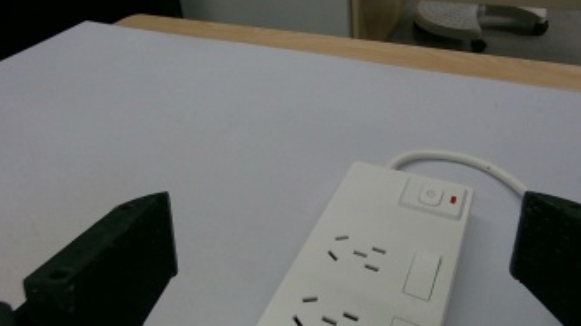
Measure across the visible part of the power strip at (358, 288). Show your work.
Actual span: about 8.3 cm
Endpoints: (290, 271), (444, 311)
Span in the image = sqrt((444 - 290)^2 + (311 - 271)^2) = 159 px
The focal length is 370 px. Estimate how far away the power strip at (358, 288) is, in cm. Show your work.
Distance = focal length * actual span / span in the image = 370 * 8.3 / 159 = 19.3 cm
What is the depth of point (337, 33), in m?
1.478
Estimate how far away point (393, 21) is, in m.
1.809
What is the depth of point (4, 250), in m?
0.278
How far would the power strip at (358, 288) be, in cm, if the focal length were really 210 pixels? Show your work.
Distance = focal length * actual span / span in the image = 210 * 8.3 / 159 = 11.0 cm
